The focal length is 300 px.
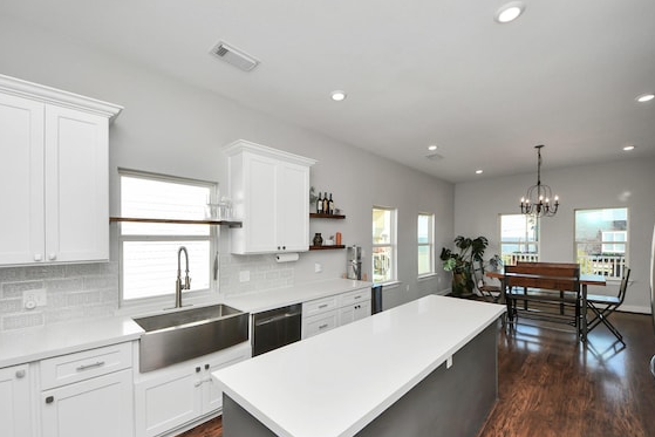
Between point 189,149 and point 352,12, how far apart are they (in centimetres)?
180

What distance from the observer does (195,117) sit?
9.33 feet

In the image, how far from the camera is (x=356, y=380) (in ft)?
4.10

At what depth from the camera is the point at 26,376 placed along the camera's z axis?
153 cm

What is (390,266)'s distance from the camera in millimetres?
5533

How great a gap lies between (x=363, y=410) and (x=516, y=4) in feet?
7.65

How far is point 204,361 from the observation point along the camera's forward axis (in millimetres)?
2207

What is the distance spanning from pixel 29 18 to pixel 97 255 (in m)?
1.61

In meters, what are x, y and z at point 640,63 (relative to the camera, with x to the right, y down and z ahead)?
(2.52, -1.24, 2.49)

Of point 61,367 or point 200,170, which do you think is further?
point 200,170

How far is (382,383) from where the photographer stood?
1.22m

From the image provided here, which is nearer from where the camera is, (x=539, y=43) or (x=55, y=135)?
(x=55, y=135)

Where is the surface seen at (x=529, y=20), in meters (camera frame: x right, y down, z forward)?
(1.30, -1.27, 2.00)

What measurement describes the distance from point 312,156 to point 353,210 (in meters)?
1.11

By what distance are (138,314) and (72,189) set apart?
3.42 ft

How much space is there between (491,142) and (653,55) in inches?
84.4

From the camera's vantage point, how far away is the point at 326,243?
4068 millimetres

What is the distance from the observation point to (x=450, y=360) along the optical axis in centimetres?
172

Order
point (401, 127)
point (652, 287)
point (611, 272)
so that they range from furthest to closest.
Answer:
point (611, 272), point (401, 127), point (652, 287)

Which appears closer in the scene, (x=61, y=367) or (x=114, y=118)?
(x=61, y=367)

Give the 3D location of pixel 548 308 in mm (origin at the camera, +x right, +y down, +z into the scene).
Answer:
(4416, 1816, 5956)

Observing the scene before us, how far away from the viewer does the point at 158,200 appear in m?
2.63

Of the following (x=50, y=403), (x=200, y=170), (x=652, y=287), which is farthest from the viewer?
(x=200, y=170)
